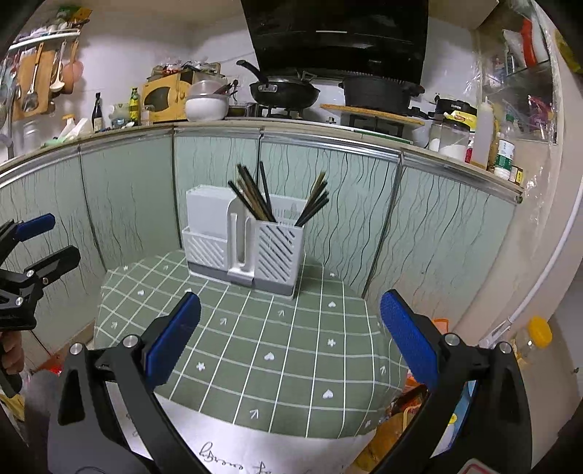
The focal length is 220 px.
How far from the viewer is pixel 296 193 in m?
0.73

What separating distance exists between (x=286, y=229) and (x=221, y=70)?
4.808 ft

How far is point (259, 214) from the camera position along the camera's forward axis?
0.36 meters

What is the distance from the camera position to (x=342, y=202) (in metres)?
0.68

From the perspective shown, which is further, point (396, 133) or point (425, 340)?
point (396, 133)

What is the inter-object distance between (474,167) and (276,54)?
1.10 metres

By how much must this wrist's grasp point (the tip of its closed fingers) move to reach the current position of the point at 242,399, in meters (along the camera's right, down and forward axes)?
(-0.066, 0.195, 0.116)

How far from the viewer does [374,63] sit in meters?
0.62

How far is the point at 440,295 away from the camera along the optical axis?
638 millimetres

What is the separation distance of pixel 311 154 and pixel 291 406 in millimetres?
637

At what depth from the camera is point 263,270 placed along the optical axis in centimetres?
41.8

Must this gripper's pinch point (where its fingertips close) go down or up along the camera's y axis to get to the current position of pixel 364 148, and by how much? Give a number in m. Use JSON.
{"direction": "up", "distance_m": 0.280}

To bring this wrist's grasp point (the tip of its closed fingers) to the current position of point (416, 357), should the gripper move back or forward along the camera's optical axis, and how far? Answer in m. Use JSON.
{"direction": "back", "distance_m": 0.060}

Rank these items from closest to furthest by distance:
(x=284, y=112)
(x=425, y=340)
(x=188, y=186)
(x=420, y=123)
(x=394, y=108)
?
(x=425, y=340) → (x=420, y=123) → (x=394, y=108) → (x=188, y=186) → (x=284, y=112)

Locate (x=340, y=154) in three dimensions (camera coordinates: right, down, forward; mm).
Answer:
(153, -232, 621)

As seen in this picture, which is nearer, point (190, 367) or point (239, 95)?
point (190, 367)

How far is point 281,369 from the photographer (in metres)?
0.30

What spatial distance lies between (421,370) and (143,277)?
1.737 feet

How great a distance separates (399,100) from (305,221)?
71.1 centimetres

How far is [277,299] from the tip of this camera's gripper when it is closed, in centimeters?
32.2

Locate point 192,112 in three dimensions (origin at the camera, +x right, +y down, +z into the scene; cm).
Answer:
(-38.9, -48.3, 74.7)

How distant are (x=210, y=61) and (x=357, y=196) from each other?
1.46 metres

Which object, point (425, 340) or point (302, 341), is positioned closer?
point (425, 340)

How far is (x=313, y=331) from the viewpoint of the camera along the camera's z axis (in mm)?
371

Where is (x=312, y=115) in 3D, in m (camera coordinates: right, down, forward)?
(0.131, -0.658, 1.128)

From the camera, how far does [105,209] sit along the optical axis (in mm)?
627

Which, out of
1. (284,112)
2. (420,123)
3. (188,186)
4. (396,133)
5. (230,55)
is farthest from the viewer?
(230,55)
